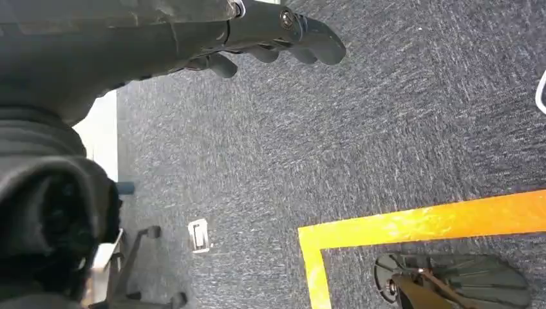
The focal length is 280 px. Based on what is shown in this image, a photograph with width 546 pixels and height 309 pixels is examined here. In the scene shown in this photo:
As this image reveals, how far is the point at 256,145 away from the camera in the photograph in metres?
0.89

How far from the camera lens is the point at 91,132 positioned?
1.79 m

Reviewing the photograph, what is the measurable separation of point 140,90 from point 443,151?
1596 mm

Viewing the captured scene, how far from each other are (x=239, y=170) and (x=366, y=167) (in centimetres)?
46.7

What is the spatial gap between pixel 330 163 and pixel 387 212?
0.581ft

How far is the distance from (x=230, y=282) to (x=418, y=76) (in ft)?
2.69

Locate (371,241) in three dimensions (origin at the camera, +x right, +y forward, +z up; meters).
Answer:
(0.196, 0.574, -0.178)

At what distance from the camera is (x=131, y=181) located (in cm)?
152.6

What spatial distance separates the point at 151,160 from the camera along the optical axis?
1402mm

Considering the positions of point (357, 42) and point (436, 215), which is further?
point (357, 42)

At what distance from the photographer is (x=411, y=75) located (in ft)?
1.78

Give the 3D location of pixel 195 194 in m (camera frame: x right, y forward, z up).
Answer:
(-0.333, 1.114, -0.157)

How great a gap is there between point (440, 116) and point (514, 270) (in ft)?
0.88

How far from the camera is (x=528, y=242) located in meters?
0.41

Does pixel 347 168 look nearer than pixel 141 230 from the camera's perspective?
Yes

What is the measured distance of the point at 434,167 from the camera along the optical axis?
50.0cm

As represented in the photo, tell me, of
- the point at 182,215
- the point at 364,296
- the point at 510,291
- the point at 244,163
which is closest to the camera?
the point at 510,291

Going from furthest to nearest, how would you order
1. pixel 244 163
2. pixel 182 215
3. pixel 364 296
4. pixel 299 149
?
1. pixel 182 215
2. pixel 244 163
3. pixel 299 149
4. pixel 364 296

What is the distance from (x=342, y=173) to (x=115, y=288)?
118.2 cm

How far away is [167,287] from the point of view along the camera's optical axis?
1.20m

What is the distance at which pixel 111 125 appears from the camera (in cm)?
185.4

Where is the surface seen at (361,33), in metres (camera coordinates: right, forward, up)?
(0.192, 0.628, 0.281)

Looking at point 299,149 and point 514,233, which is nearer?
point 514,233
